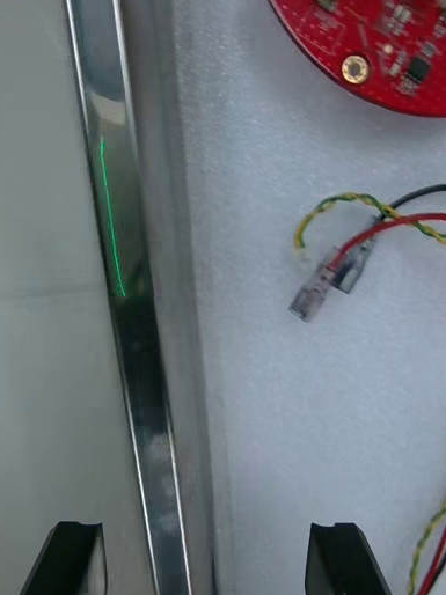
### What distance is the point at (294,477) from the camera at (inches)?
About 6.0 inches.

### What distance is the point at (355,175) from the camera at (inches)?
About 5.1 inches.

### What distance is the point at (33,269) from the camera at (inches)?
About 5.4 inches.

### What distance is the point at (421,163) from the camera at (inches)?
About 5.1 inches.

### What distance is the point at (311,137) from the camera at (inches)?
About 5.0 inches.

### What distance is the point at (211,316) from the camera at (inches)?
About 5.4 inches.

